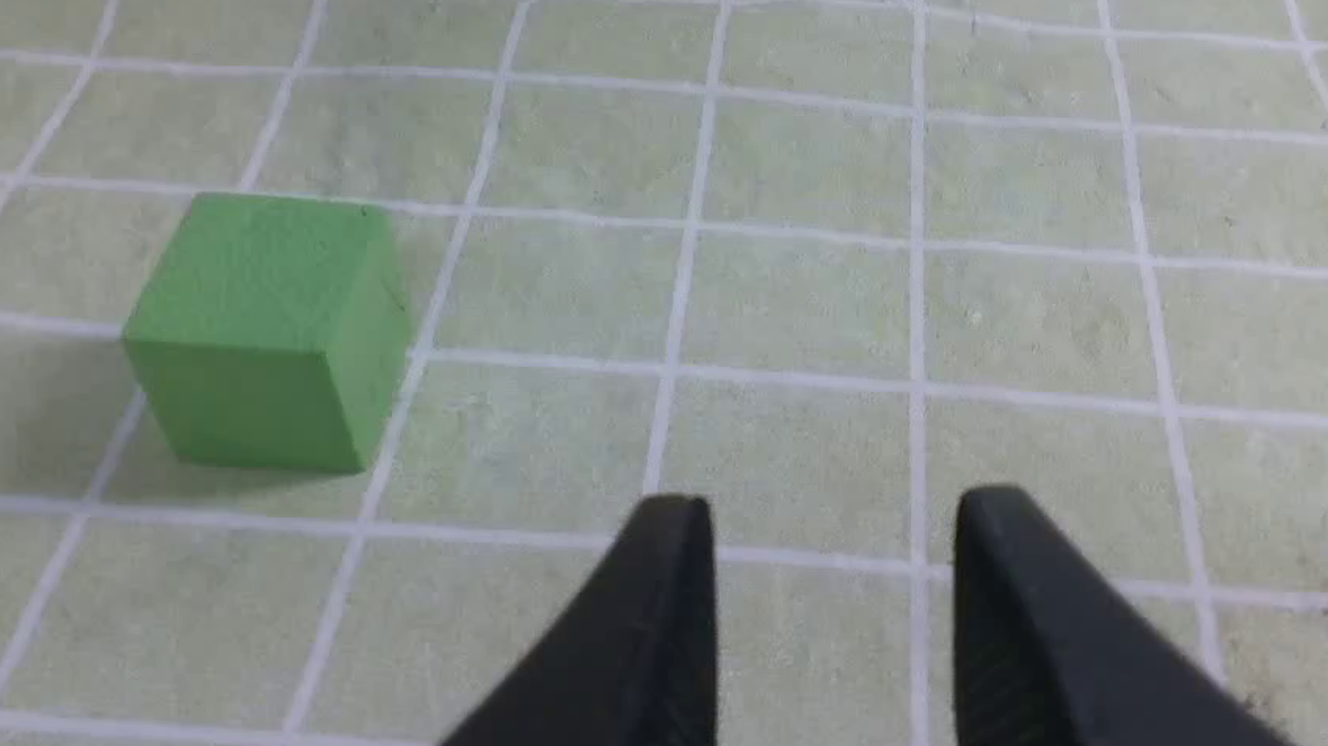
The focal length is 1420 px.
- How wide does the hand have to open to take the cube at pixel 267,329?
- Looks like 5.1 centimeters.
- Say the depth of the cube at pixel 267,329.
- The camera is 23.3 centimeters from the cube at pixel 267,329.
